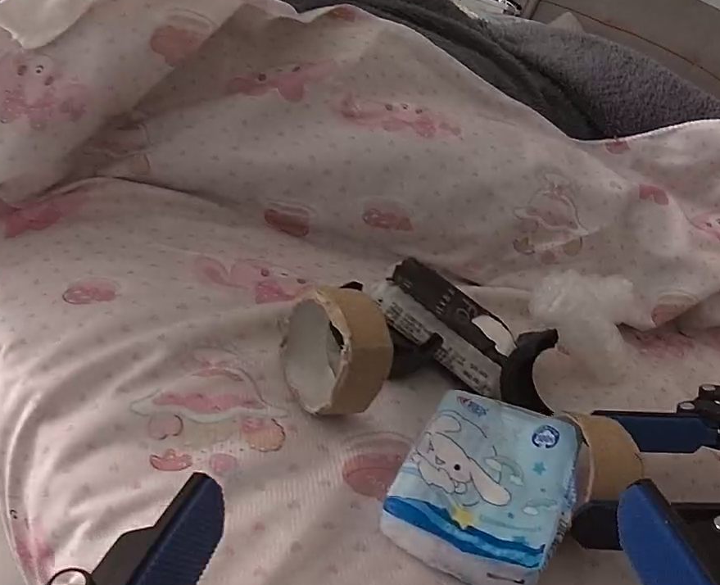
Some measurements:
Operator: How far is it from the pink printed quilt at pixel 275,207 over to point 427,533? [cm] Return JSON.
Robot: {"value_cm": 21.7}
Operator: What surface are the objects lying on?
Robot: A pale pink patterned bed cover
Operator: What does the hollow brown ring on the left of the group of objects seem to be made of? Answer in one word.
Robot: Cardboard
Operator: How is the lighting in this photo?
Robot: The lighting is rather dim and soft, with gentle shadows in the folds of the cloth.
